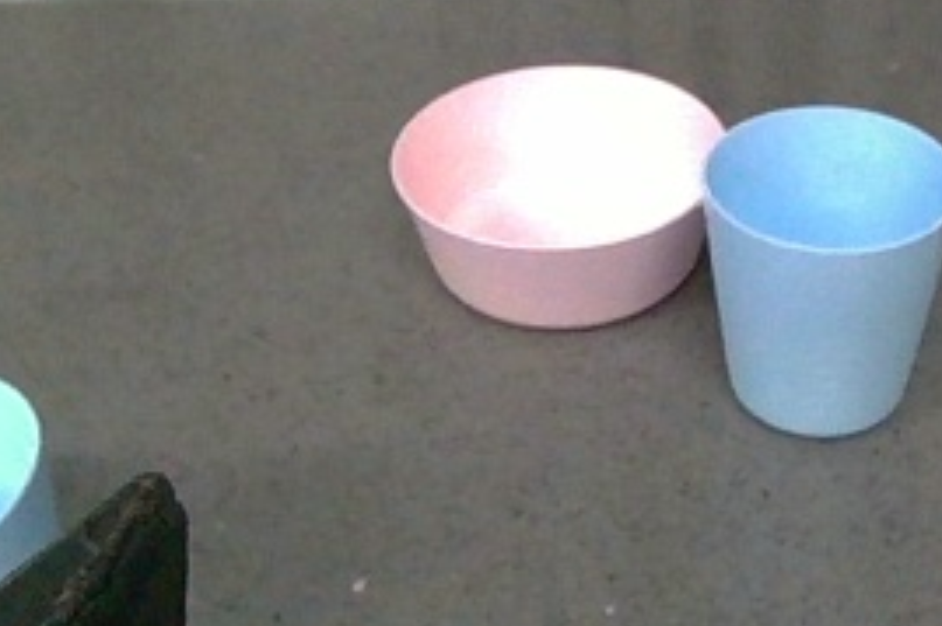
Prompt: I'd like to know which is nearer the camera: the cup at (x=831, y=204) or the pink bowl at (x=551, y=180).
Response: the cup

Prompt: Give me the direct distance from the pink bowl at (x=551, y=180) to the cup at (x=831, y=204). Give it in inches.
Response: 5.3 in

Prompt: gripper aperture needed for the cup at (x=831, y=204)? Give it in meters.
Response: 0.066 m

